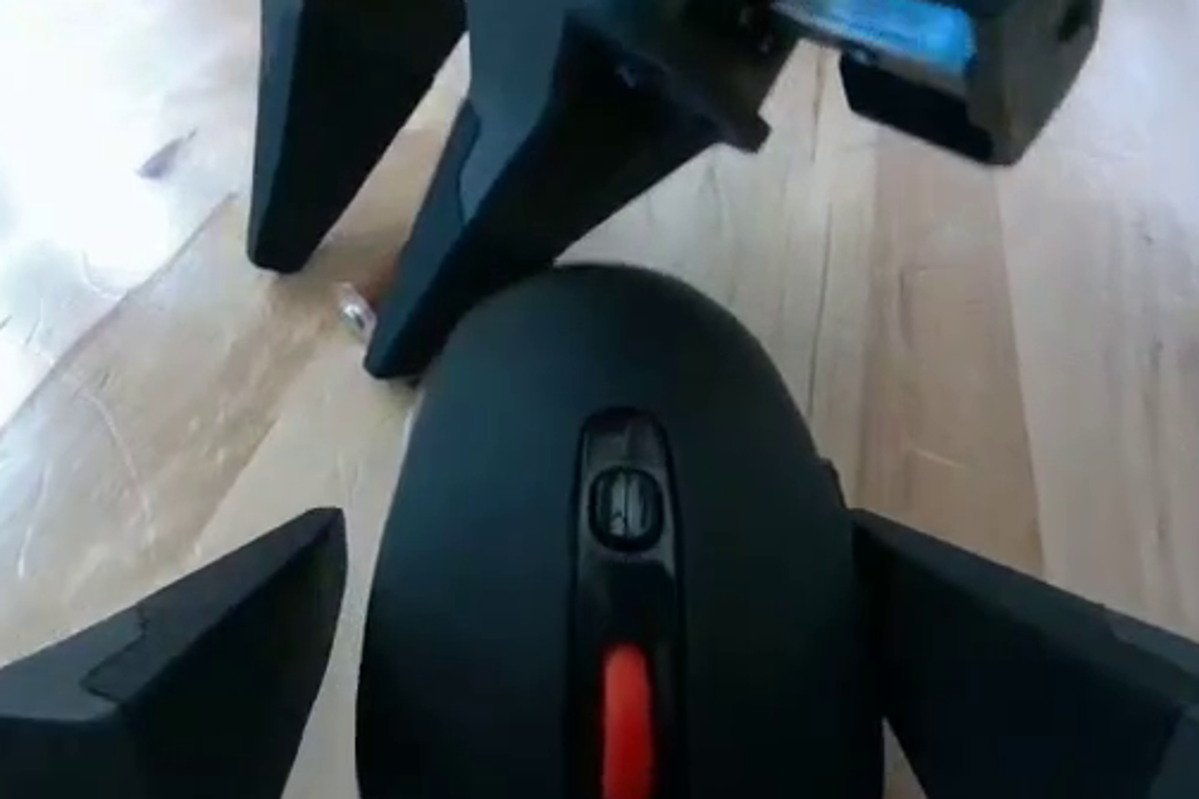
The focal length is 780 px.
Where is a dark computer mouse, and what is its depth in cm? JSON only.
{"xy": [616, 661], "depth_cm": 7.7}
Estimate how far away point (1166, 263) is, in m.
0.170
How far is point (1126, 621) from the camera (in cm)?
7.2
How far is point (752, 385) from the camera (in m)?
0.094
